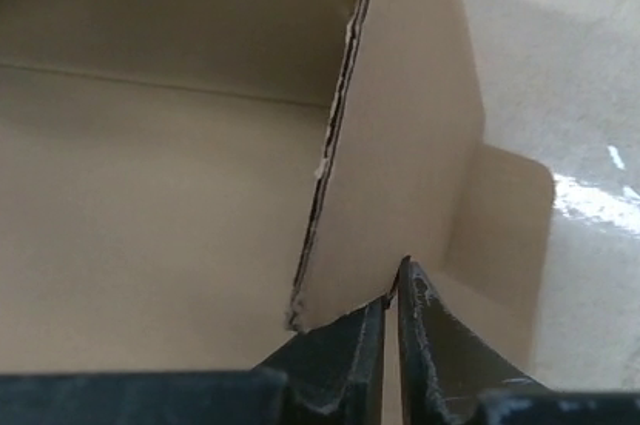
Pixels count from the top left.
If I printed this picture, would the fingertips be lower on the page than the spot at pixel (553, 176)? Yes.
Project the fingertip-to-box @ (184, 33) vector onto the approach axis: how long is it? Roughly 5.8 inches.
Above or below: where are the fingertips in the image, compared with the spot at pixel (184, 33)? Below.
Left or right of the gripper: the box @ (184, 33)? Left.
